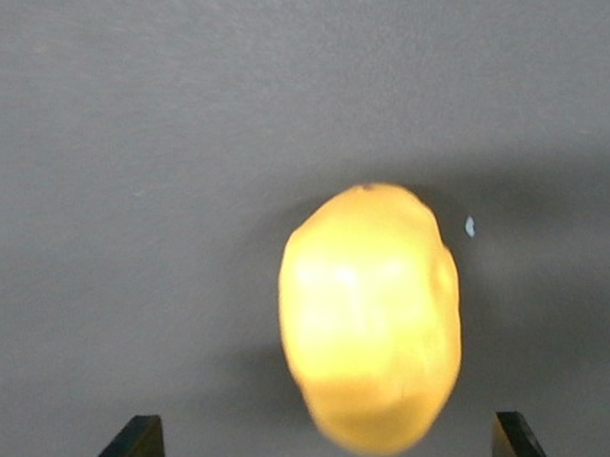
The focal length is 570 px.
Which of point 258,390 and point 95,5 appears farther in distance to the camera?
point 258,390

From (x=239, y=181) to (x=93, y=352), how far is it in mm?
100

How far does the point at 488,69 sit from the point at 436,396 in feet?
0.400

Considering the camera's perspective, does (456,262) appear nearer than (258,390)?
Yes

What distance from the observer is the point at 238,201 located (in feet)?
0.755

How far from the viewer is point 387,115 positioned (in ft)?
0.710

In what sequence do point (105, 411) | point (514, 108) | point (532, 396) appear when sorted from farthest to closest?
1. point (105, 411)
2. point (532, 396)
3. point (514, 108)

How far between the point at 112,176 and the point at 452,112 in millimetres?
136

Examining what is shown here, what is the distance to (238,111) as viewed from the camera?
0.222 meters

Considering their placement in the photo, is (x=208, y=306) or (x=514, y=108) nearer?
(x=514, y=108)

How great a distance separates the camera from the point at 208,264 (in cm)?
23.7

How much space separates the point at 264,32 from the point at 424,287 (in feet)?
0.369

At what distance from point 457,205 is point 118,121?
0.137 metres

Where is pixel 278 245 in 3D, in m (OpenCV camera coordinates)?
(-0.010, 0.007, 0.232)

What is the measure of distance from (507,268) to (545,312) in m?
0.026

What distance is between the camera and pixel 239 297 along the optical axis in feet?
0.784

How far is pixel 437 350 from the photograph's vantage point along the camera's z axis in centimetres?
18.0

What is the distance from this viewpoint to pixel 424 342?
0.582ft

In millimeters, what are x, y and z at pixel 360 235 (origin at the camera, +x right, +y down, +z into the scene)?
(18, 2, 182)

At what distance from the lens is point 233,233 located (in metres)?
0.233

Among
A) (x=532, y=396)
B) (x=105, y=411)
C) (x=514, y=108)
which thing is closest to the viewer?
(x=514, y=108)

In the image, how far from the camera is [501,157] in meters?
0.215

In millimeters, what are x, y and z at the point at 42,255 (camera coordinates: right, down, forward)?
(-107, 11, 244)
